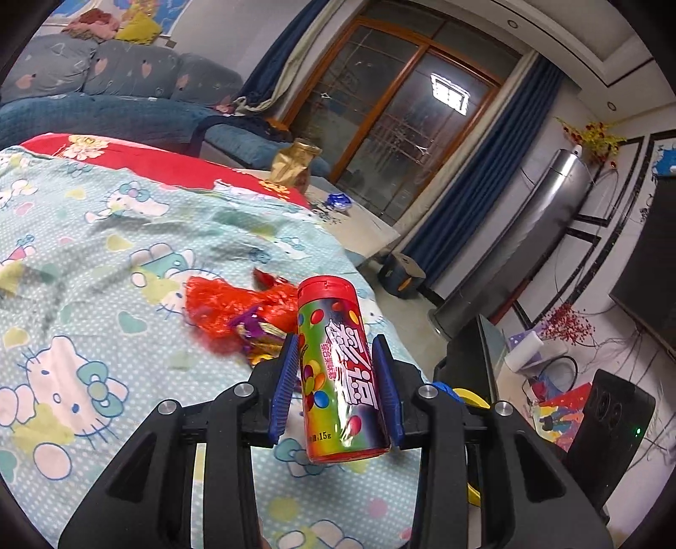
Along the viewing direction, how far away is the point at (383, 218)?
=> 95.9 in
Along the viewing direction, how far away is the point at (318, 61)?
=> 78.6 in
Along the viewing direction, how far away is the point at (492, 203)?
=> 68.4 in
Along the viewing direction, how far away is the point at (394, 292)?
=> 74.4 in
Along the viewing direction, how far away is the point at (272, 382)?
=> 3.3 in
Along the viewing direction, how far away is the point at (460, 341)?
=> 50.9 in
